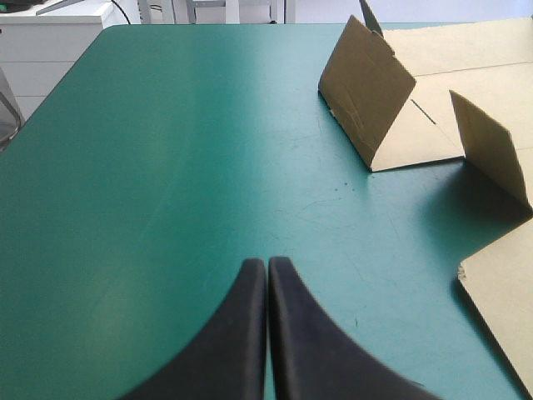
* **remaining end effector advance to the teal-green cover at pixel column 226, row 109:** 41.6 cm.
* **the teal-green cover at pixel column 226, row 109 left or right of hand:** Left.
